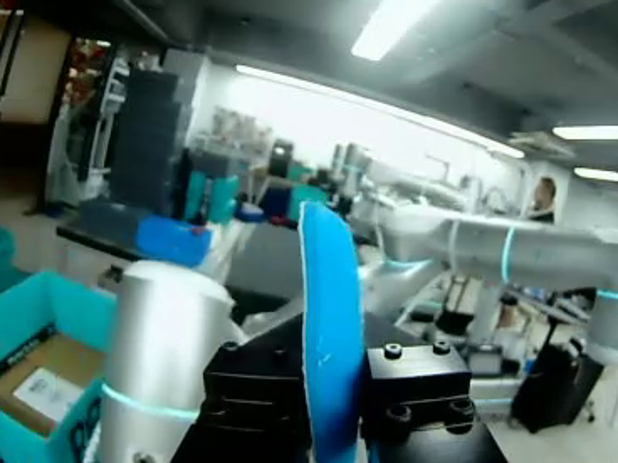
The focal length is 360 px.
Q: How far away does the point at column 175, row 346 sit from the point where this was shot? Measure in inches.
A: approximately 9.9 in
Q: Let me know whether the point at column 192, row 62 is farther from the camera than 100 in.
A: yes
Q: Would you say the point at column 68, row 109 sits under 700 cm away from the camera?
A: yes
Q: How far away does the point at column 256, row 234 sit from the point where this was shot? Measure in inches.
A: approximately 87.9 in
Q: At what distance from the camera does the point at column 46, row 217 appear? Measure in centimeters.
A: approximately 316.9 cm
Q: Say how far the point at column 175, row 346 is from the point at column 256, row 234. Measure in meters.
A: approximately 1.996 m
